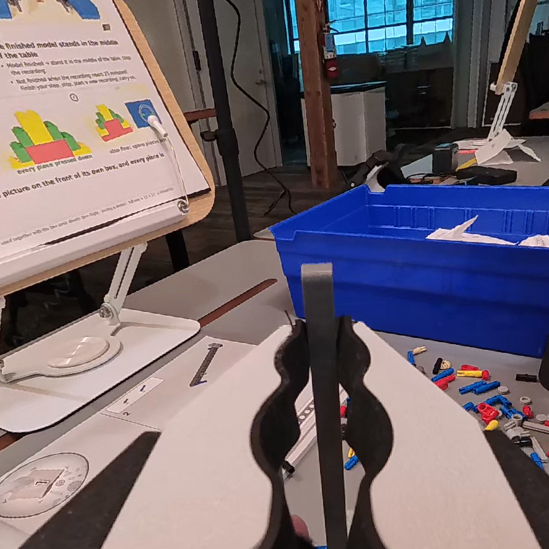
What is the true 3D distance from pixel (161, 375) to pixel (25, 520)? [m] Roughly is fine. Roughly 0.18m
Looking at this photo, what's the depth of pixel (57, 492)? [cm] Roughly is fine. Roughly 33cm
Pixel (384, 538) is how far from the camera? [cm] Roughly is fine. Roughly 7cm
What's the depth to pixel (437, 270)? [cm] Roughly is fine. Roughly 44cm
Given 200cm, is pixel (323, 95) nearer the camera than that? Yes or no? No
